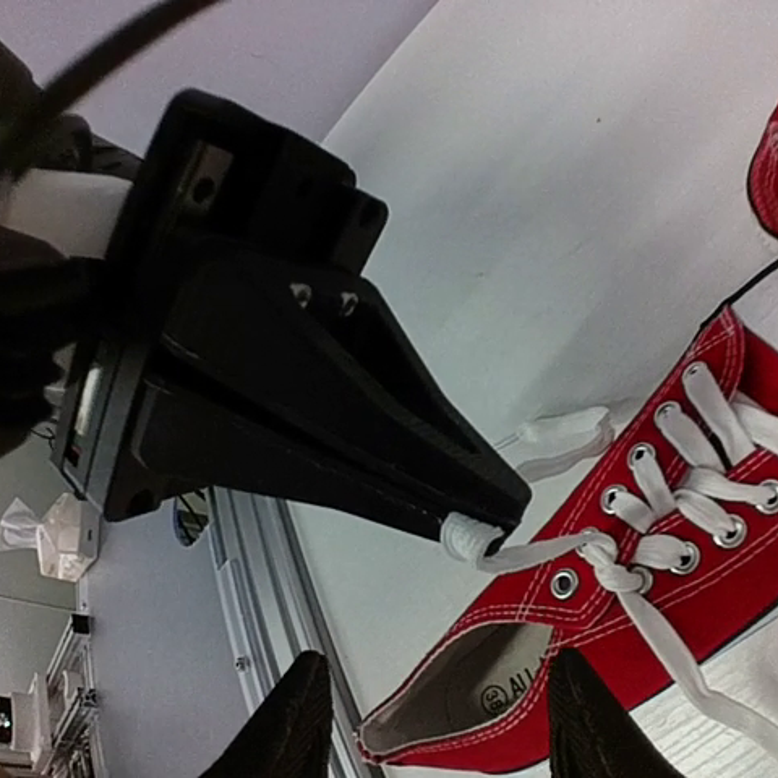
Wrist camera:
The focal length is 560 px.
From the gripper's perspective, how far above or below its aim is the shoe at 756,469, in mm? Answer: 2 millimeters up
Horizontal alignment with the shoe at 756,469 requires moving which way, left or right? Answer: right
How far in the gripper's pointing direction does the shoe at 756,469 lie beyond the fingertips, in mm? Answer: ~58 millimeters
